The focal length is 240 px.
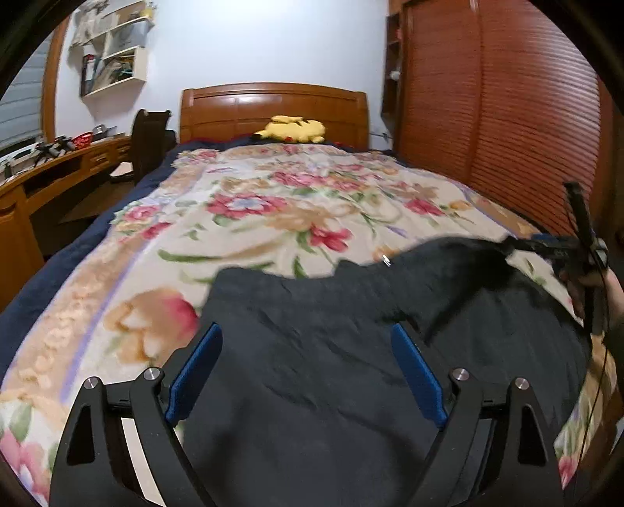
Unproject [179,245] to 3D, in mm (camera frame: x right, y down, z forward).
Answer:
(-221, -28, 382)

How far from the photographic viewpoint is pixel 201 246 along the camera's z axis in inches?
15.18

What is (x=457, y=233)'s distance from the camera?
1.594ft

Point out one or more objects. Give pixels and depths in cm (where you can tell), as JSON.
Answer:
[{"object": "dark chair", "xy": [150, 140], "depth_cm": 89.6}, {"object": "large black garment", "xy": [312, 390], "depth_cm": 18.2}, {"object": "desk", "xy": [58, 171]}, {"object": "flowered blanket", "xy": [254, 218], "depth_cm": 49.3}]

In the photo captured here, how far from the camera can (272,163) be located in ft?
3.340

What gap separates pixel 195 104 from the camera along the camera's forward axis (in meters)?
1.268

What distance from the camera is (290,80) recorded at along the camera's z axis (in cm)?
136.3

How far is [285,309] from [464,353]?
204 mm

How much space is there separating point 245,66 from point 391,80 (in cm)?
107.6

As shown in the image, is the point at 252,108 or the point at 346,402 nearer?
the point at 346,402

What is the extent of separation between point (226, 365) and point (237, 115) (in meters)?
1.648

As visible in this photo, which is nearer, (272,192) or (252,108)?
(272,192)

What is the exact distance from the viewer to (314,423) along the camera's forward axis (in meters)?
0.155

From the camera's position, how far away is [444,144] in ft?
3.392

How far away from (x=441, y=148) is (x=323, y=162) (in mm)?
679

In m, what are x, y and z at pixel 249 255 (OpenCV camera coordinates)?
(-0.091, -0.011, 0.375)

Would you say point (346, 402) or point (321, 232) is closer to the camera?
point (346, 402)

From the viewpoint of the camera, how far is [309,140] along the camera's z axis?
4.537 feet
